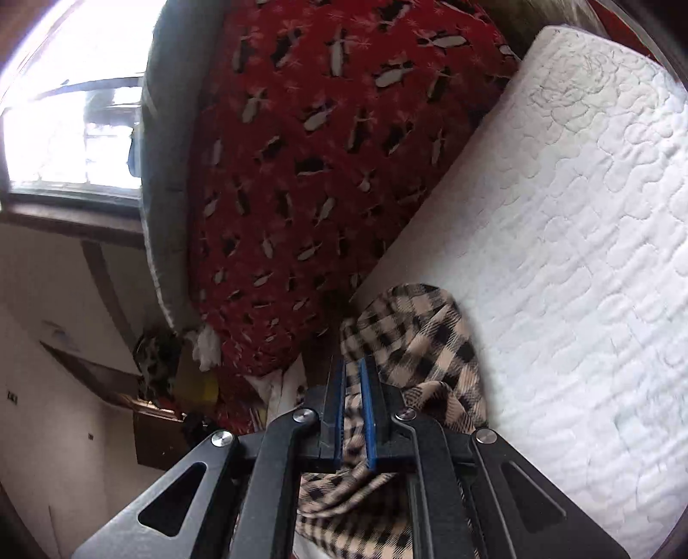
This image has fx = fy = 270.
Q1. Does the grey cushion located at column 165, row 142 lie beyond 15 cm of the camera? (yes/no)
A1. Yes

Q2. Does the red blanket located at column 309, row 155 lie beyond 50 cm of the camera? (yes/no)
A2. No

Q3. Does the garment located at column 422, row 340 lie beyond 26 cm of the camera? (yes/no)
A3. No

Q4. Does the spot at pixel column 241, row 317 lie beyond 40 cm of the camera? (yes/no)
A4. Yes

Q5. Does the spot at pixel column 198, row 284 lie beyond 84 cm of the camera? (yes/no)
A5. No

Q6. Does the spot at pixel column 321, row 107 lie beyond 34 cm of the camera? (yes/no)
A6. No

